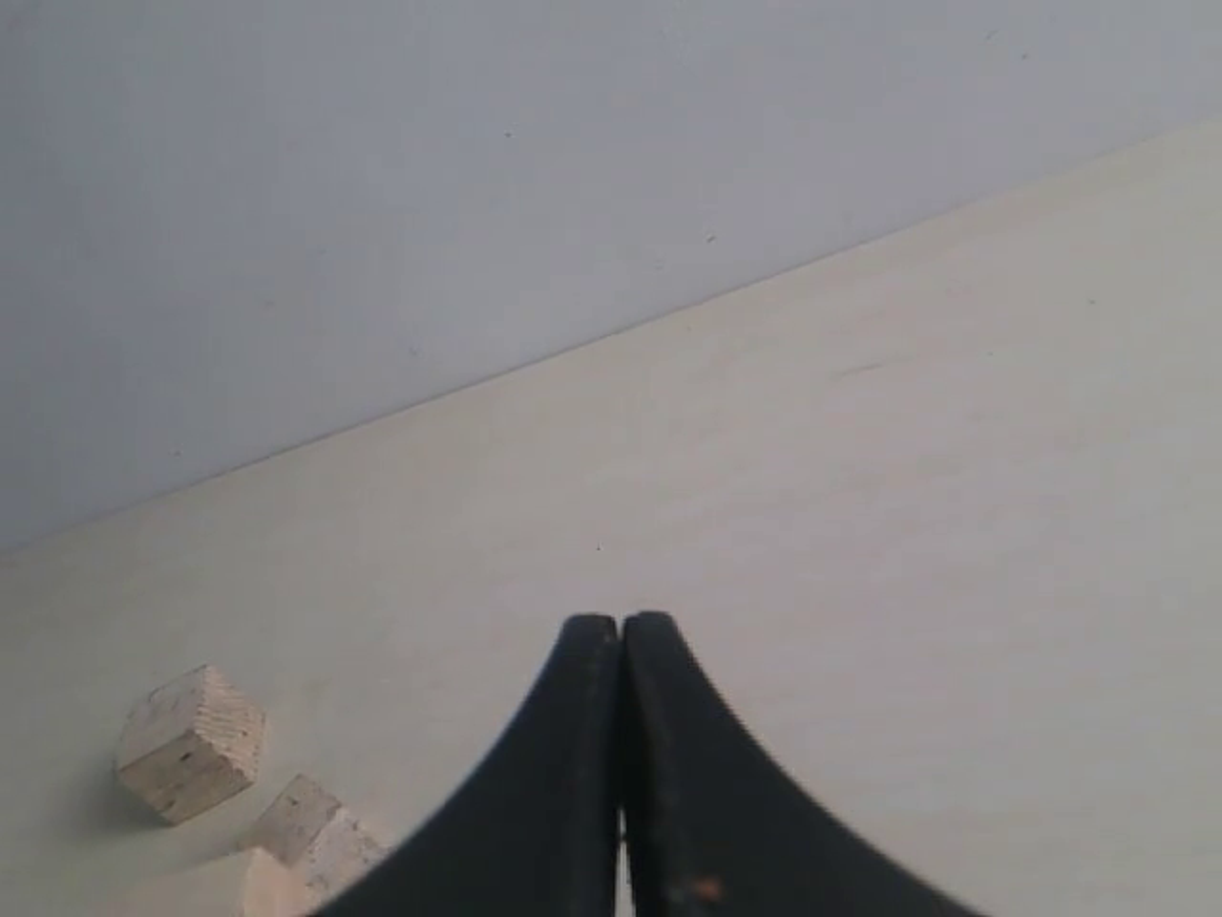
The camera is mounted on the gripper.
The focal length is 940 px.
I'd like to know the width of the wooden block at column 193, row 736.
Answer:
Around 71 millimeters across.
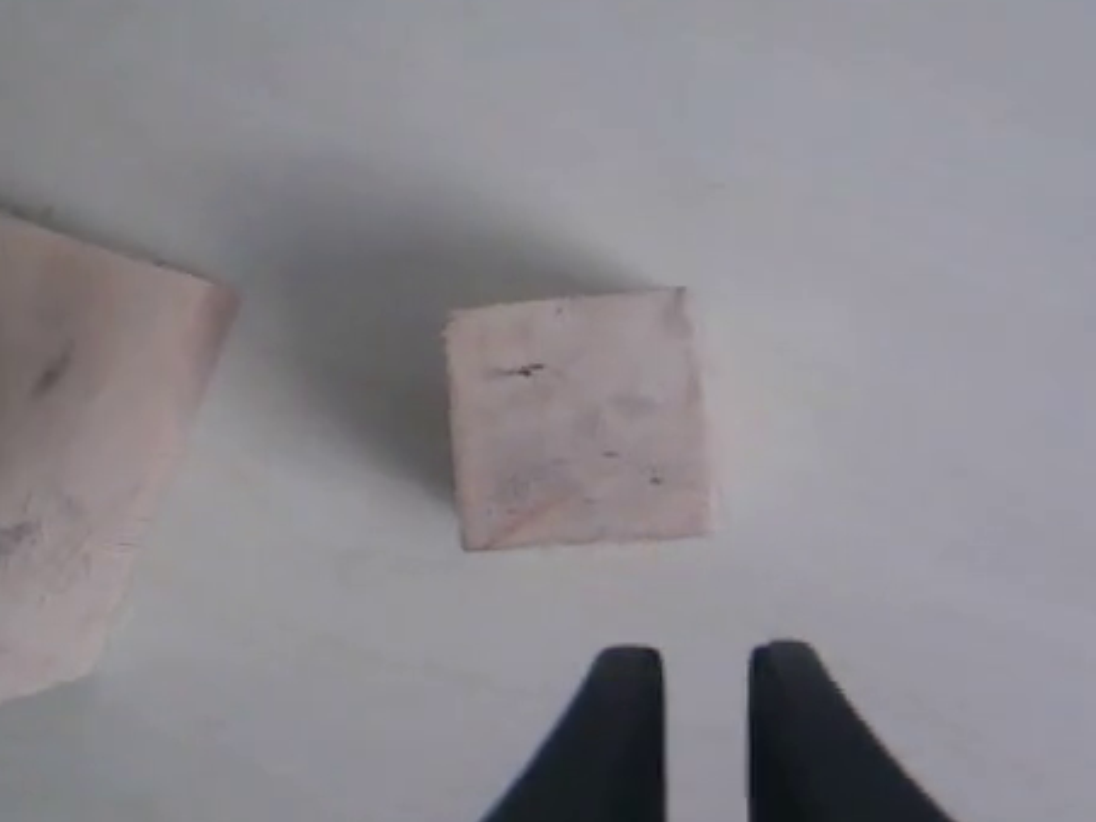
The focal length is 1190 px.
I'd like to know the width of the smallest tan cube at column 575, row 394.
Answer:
Around 39 millimeters across.
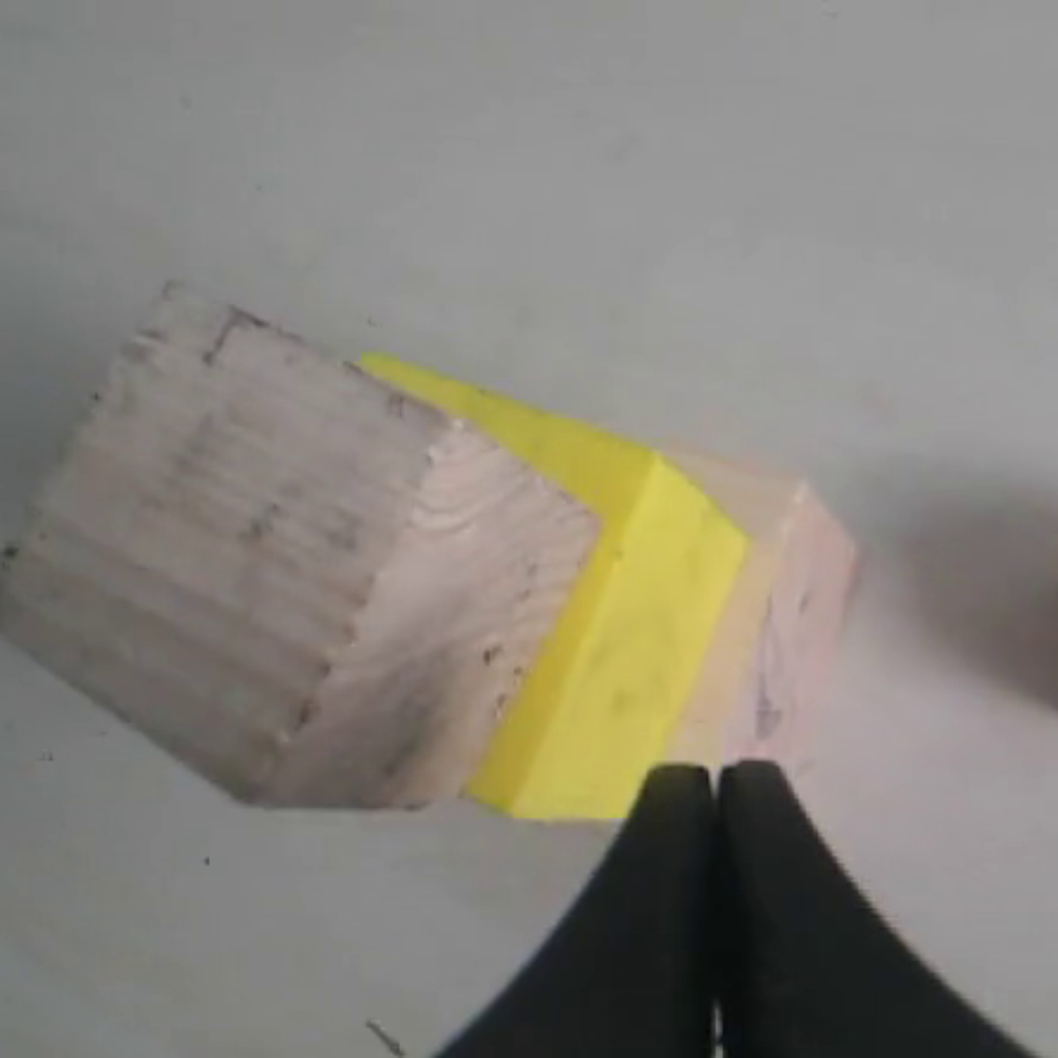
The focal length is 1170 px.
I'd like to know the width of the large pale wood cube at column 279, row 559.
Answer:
Around 67 millimeters across.
